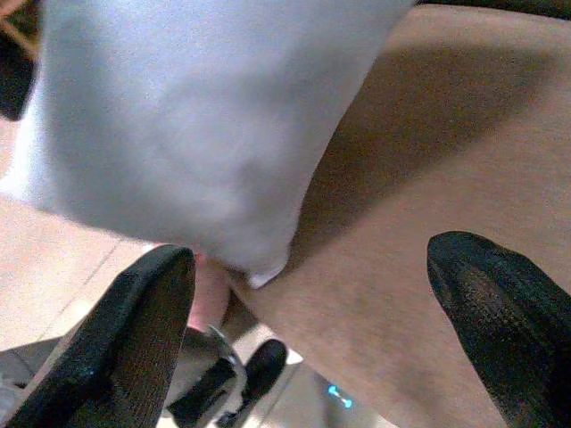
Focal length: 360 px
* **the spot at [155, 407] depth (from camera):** 75 millimetres
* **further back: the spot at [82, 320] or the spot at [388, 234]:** the spot at [388, 234]
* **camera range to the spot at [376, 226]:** 360 millimetres
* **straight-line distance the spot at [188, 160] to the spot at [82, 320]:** 171 millimetres
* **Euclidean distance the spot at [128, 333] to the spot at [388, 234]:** 317 millimetres
